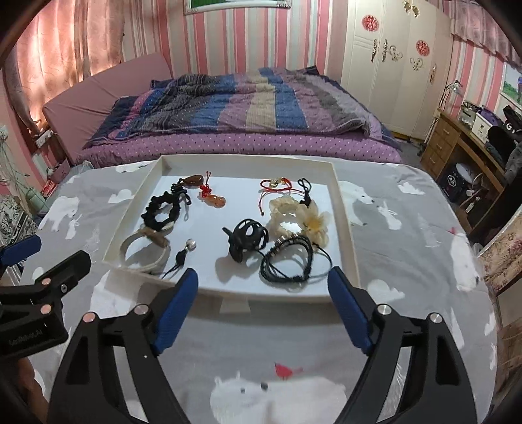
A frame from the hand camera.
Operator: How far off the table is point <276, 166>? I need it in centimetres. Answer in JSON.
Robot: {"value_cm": 1.8}
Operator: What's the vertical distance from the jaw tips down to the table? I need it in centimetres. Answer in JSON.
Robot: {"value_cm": 11.1}
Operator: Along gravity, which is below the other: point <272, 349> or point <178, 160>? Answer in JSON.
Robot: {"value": "point <272, 349>"}
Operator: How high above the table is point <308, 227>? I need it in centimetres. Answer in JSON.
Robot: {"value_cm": 2.0}
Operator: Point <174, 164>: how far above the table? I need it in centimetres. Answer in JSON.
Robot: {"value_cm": 1.6}
